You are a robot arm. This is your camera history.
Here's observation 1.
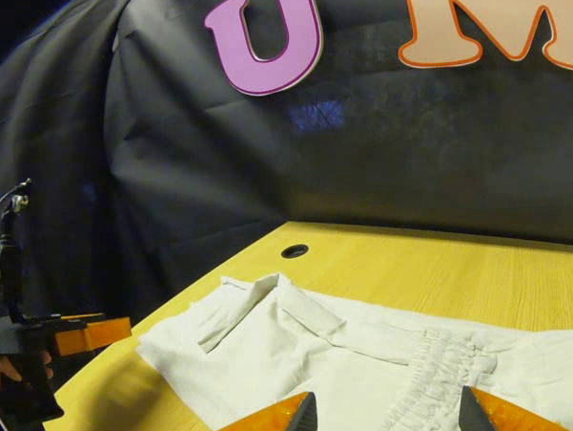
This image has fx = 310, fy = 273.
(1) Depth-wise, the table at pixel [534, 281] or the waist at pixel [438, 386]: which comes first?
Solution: waist
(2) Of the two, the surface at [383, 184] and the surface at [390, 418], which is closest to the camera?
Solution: surface at [390, 418]
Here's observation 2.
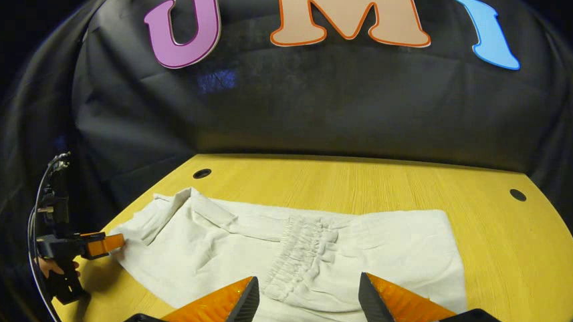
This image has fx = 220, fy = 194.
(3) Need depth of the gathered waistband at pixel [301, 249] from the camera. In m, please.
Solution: 0.247
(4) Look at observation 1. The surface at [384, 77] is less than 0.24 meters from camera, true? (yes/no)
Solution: No
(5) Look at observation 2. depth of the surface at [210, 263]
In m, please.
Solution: 0.280
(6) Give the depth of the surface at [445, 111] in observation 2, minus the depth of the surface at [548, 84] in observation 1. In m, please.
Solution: 0.124
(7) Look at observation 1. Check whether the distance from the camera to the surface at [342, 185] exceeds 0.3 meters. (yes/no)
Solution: Yes
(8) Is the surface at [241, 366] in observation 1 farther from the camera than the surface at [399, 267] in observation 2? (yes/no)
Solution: Yes
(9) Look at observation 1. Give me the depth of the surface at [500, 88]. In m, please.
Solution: 0.343
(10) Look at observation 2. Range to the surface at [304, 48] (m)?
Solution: 0.439
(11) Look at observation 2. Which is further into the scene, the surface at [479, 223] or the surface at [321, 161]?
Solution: surface at [321, 161]
